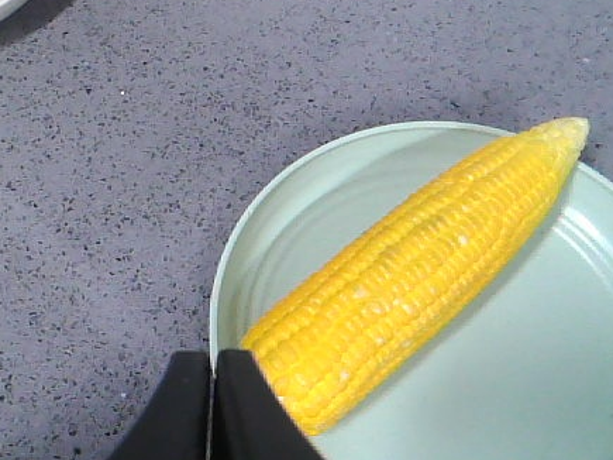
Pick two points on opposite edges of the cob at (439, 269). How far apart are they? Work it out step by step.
Actual size ~ 4.6 cm
Opposite edges: (391, 211), (467, 302)
Apparent size = sqrt((467 - 391)**2 + (302 - 211)**2) = 119 px
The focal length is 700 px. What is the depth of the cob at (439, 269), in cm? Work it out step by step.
Depth = focal length * actual size / apparent size = 700 * 4.6 / 119 = 27.1 cm
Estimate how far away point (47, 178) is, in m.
0.34
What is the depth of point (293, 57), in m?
0.37
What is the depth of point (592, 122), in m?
0.35
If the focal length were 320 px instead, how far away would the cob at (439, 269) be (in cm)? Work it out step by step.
Depth = focal length * actual size / apparent size = 320 * 4.6 / 119 = 12.4 cm
